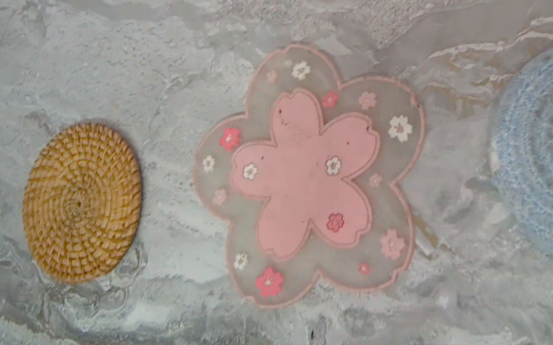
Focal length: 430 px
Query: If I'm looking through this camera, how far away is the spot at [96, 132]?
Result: Roughly 342 mm
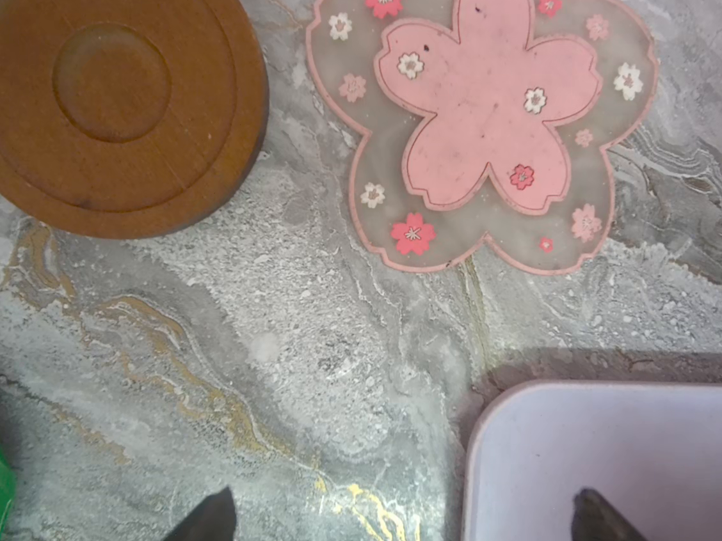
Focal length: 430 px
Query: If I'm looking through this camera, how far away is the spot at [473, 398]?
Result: Roughly 191 mm
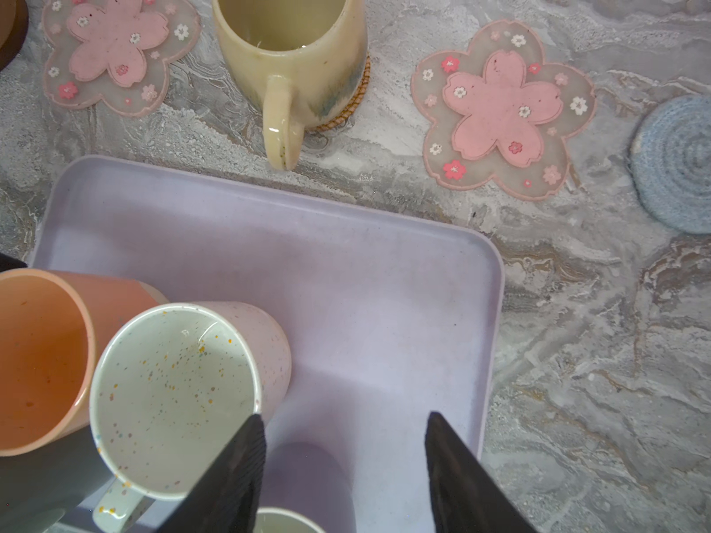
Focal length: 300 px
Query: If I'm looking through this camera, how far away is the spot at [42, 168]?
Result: Roughly 258 mm
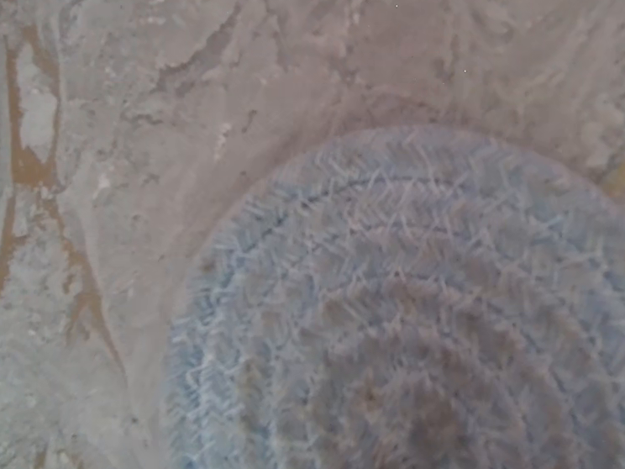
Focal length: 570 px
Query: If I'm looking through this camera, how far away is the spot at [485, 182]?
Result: Roughly 96 mm
